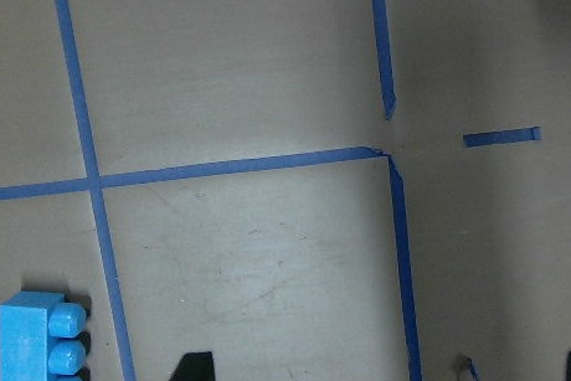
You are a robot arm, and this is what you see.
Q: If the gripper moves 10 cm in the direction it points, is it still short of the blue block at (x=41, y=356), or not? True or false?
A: True.
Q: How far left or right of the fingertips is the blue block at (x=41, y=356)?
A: 25.6 cm left.
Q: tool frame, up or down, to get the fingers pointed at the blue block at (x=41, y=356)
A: Down.
